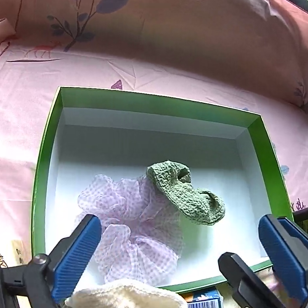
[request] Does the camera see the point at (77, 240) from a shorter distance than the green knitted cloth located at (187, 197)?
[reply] yes
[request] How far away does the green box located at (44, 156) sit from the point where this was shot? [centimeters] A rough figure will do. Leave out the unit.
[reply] 17
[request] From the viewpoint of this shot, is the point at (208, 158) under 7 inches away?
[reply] no
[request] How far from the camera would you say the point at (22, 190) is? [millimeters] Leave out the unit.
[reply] 201
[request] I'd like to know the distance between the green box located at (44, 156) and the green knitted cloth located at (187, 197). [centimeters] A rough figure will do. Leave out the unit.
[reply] 14
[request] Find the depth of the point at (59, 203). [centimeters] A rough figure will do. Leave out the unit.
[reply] 21
